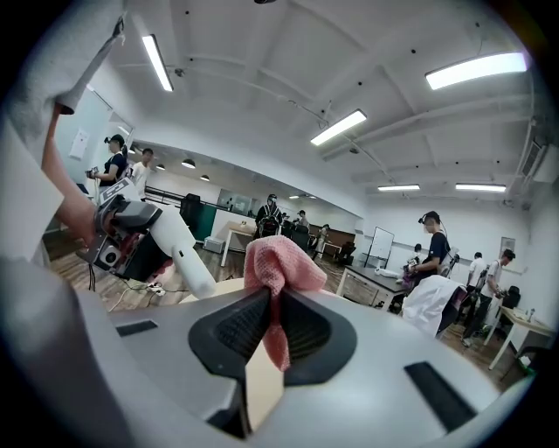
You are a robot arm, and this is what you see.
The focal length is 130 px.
Report the depth value at the spot at (242, 269). In meters, please. Return JSON. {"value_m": 2.44}
farther from camera: the spot at (332, 240) or the spot at (167, 289)? Return JSON. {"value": "spot at (332, 240)"}
distance camera the spot at (217, 270)
In meters, please. Return JSON. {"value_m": 2.07}
